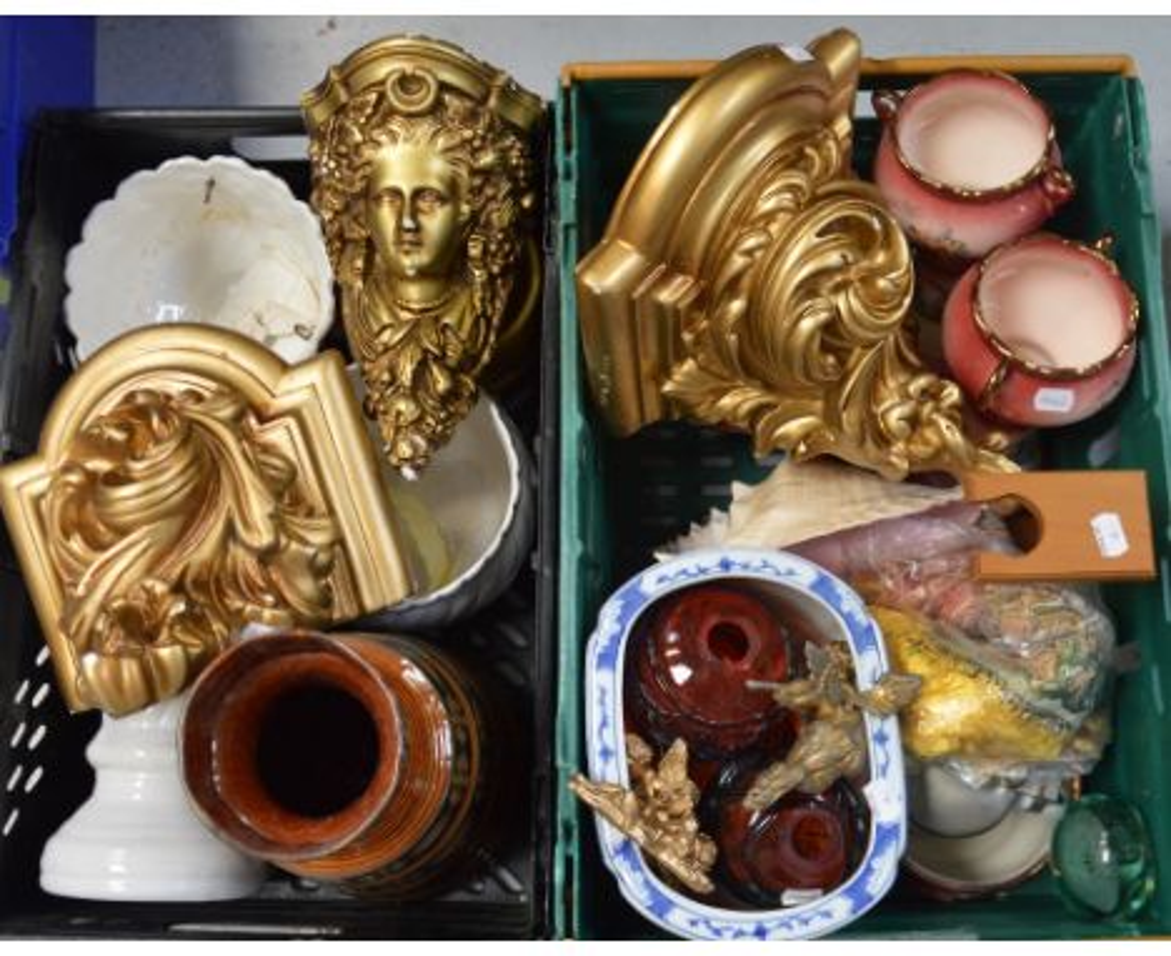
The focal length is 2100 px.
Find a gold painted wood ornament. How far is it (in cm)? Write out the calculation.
Location: (769, 281)
Endpoints: (689, 91), (889, 476)
Apparent size = √((889 − 689)² + (476 − 91)²) = 434 px
Actual size ≈ 27.1 cm
Distance from the camera = focal length × actual size / apparent size = 2100 × 27.1 / 434 = 131.1 cm
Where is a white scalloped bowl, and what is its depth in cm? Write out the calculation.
Location: (201, 259)
Endpoints: (68, 256), (329, 264)
Apparent size = √((329 − 68)² + (264 − 256)²) = 261 px
Actual size ≈ 19.6 cm
Distance from the camera = focal length × actual size / apparent size = 2100 × 19.6 / 261 = 157.7 cm
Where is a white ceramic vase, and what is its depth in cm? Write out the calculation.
Location: (141, 824)
Endpoints: (108, 717), (166, 899)
Apparent size = √((166 − 108)² + (899 − 717)²) = 191 px
Actual size ≈ 12.2 cm
Distance from the camera = focal length × actual size / apparent size = 2100 × 12.2 / 191 = 134.1 cm
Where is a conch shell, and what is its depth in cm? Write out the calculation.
Location: (806, 506)
Endpoints: (656, 554), (959, 489)
Apparent size = √((959 − 656)² + (554 − 489)²) = 310 px
Actual size ≈ 20.4 cm
Distance from the camera = focal length × actual size / apparent size = 2100 × 20.4 / 310 = 138.2 cm
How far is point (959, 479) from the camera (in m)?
1.360
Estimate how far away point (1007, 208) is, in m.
1.374
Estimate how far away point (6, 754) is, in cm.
144.2
